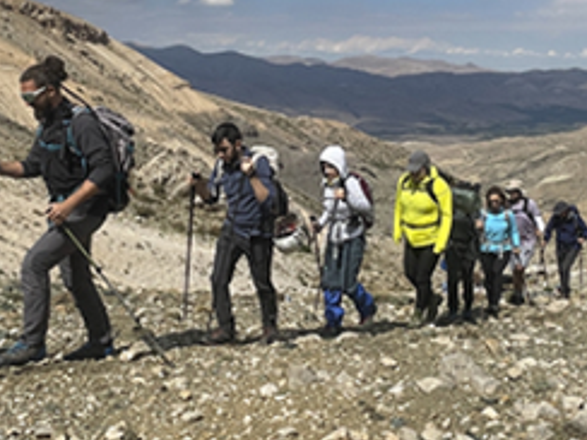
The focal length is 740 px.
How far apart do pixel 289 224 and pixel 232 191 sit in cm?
89

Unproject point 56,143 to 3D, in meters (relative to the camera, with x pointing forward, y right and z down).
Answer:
(6.35, -2.07, -0.68)

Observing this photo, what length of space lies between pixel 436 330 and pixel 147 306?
4.25 metres

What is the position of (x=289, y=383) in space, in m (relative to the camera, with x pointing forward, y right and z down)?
(6.70, -0.04, 1.42)

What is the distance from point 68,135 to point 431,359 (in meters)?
4.22

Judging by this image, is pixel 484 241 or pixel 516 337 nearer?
pixel 516 337

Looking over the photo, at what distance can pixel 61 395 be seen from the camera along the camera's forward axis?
632cm

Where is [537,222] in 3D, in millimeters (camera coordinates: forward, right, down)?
(13199, 4274, 1)

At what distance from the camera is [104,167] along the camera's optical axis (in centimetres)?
623

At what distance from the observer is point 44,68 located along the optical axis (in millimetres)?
6236

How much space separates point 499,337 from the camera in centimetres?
892

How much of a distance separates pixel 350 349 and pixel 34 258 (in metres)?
3.39

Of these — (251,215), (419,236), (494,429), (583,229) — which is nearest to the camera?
(494,429)

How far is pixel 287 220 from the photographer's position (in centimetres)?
822

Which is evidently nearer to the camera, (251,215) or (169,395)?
(169,395)

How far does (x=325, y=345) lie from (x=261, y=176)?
202 cm

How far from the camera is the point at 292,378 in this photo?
6.79m

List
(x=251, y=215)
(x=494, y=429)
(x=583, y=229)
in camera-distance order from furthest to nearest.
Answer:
1. (x=583, y=229)
2. (x=251, y=215)
3. (x=494, y=429)

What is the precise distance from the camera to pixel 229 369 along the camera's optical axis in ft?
23.5

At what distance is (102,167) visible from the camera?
20.4ft

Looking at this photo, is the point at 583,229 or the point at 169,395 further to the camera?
the point at 583,229

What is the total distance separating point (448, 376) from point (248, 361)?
6.21ft

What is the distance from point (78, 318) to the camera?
9.27 meters
